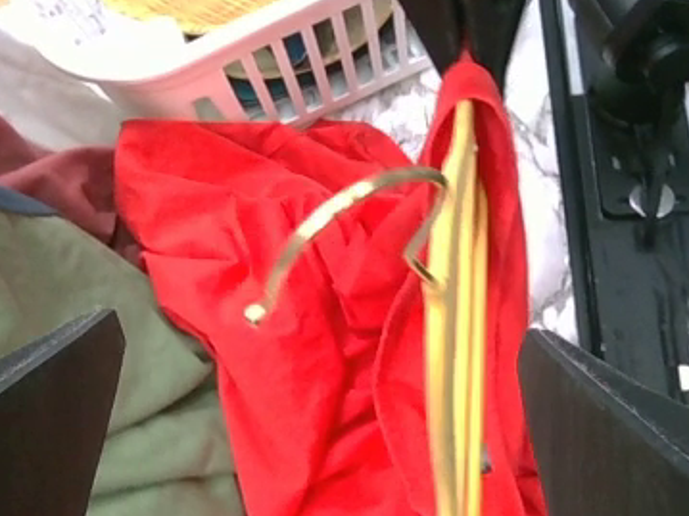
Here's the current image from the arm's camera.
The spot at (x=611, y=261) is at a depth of 20.9 in.
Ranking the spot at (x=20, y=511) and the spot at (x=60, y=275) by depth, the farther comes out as the spot at (x=60, y=275).
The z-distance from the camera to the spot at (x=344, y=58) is 22.0 in.
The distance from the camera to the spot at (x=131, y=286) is 16.9 in.
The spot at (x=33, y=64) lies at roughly 20.4 in from the camera.
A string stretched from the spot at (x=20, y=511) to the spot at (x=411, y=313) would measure 12.6 in.
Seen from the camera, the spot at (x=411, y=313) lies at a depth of 16.5 in.
